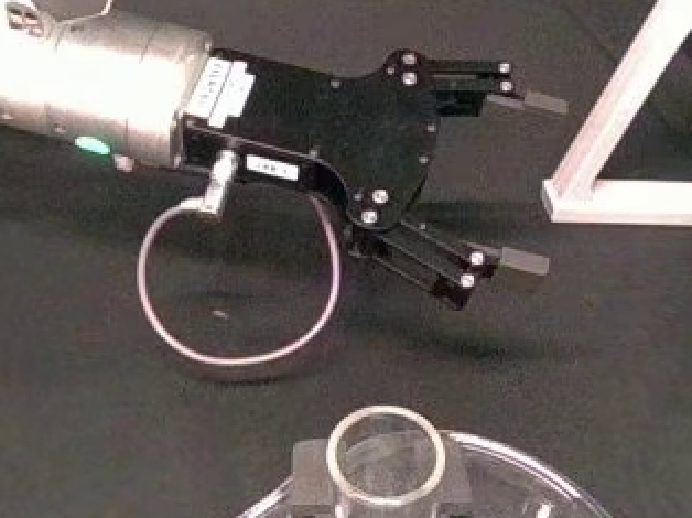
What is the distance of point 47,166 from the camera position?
48.5 centimetres

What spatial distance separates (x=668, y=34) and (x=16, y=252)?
0.342 metres

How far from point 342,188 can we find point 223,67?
0.070 metres

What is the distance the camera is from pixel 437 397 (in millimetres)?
393

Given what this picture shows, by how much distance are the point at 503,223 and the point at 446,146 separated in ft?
0.249

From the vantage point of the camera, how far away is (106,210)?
0.463 meters

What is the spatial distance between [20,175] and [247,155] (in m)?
0.204

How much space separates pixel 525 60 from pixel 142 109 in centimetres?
38.5

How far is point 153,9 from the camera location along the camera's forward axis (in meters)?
0.643

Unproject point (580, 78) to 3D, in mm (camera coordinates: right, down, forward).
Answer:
(168, -131, 622)

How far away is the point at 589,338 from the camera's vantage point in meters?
0.431

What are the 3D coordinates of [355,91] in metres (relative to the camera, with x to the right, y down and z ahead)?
(0.004, -0.068, 0.345)

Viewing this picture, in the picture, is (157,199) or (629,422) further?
(157,199)

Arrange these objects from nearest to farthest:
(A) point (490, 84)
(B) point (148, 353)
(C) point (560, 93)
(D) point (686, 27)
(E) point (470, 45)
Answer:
(A) point (490, 84) < (B) point (148, 353) < (D) point (686, 27) < (C) point (560, 93) < (E) point (470, 45)

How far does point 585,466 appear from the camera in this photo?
1.235 feet

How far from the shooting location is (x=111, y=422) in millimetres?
363

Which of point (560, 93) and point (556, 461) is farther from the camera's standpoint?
point (560, 93)

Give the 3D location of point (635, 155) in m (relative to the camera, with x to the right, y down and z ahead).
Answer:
(0.184, -0.066, 0.554)

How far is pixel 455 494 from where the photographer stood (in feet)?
0.490

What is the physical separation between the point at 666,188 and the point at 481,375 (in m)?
0.187

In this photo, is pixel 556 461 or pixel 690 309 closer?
pixel 556 461

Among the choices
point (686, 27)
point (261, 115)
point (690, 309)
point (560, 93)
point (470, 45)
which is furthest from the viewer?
point (470, 45)

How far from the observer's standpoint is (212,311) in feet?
1.363
